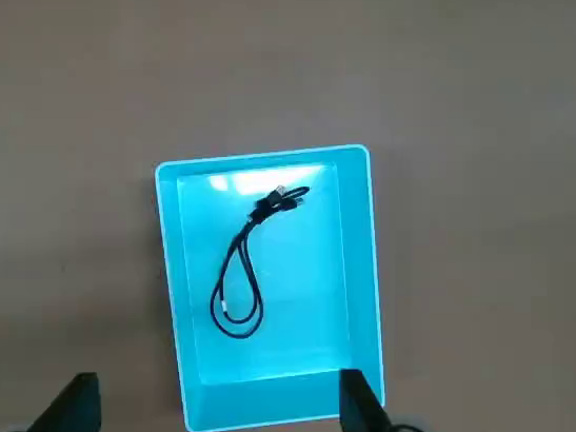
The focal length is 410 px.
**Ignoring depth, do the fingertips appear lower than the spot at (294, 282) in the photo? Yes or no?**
Yes.

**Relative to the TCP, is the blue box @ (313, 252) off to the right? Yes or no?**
yes

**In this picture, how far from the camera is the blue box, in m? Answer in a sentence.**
In this image, the depth of the blue box is roughly 0.568 meters.

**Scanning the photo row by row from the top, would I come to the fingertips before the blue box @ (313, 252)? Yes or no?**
No.

